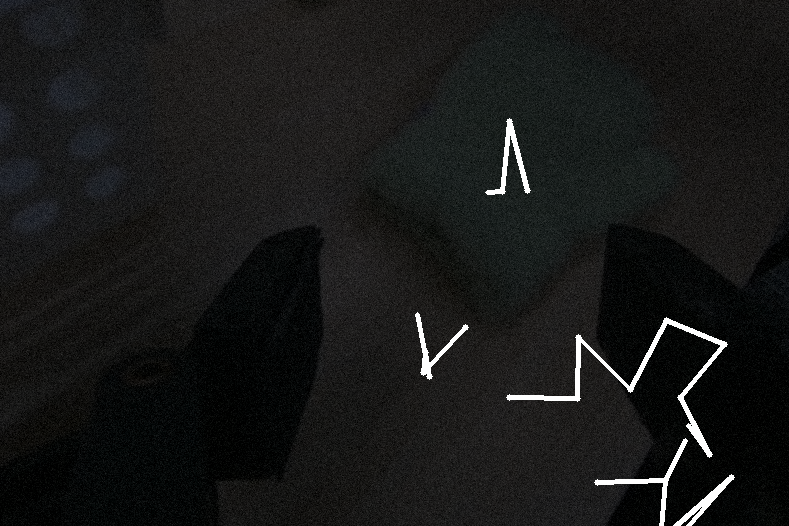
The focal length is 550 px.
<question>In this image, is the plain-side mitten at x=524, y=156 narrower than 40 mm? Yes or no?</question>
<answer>no</answer>
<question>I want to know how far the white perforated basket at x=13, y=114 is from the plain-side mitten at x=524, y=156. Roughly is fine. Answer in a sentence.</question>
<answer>The straight-line distance between the white perforated basket at x=13, y=114 and the plain-side mitten at x=524, y=156 is 127 mm.</answer>
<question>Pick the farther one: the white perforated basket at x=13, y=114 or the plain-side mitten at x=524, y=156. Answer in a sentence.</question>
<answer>Between the white perforated basket at x=13, y=114 and the plain-side mitten at x=524, y=156, the one lying at greater depth is the plain-side mitten.</answer>
